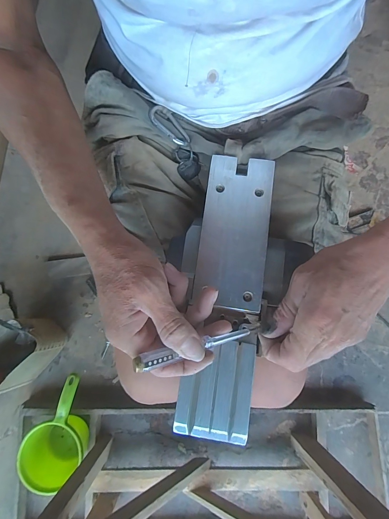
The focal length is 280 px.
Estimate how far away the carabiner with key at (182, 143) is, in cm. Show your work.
Edge pixels: (157, 105), (195, 177)
Actual size parallel to the image plane: about 10.5 cm
Size in pixels = sqrt((195 - 157)^2 + (177 - 105)^2) = 81 px
Depth = focal length * actual size / size in pixels = 280 * 10.5 / 81 = 36.3 cm
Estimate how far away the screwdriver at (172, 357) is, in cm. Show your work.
Edge pixels: (133, 366), (250, 332)
Actual size parallel to the image plane: about 11.3 cm
Size in pixels = sqrt((250 - 133)^2 + (366 - 332)^2) = 122 px
Depth = focal length * actual size / size in pixels = 280 * 11.3 / 122 = 25.9 cm
